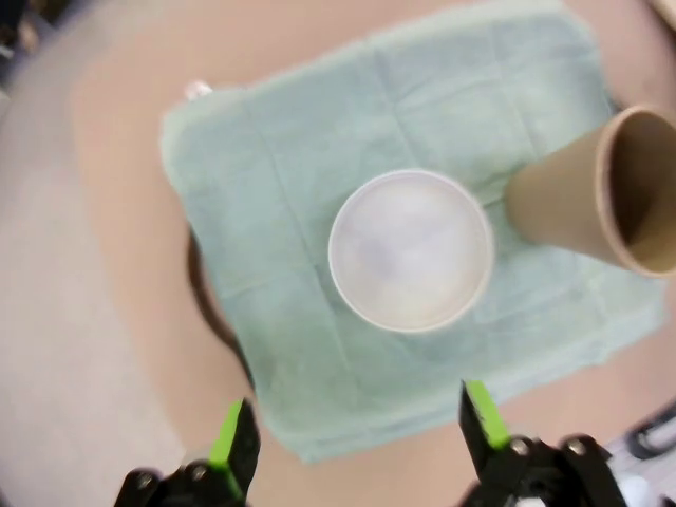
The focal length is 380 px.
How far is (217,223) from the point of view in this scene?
32.0cm

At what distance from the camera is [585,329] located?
1.094 feet

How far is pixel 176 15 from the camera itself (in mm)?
303

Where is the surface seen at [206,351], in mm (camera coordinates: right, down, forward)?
(-116, 83, 335)

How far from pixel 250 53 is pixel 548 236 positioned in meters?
0.292

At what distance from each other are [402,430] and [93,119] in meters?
0.436

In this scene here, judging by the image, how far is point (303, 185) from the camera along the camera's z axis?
31.6 cm

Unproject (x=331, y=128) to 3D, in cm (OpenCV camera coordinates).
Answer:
(-0.1, -11.3, 31.2)

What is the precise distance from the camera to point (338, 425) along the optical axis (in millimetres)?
346

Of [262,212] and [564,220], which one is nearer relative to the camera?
[564,220]

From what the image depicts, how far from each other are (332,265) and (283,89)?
0.156 metres

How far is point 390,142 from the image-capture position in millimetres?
312

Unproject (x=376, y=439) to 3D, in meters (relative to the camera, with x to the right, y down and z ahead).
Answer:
(0.044, 0.176, 0.349)

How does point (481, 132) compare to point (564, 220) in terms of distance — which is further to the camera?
point (481, 132)

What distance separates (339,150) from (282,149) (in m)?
0.048

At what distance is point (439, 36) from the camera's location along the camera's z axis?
0.992ft

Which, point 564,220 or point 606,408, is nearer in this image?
point 564,220

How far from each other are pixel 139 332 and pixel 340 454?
0.231 metres

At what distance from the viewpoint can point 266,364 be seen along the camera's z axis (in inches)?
13.11

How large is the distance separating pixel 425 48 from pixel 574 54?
162mm

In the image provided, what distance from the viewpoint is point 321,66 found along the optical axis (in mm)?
301
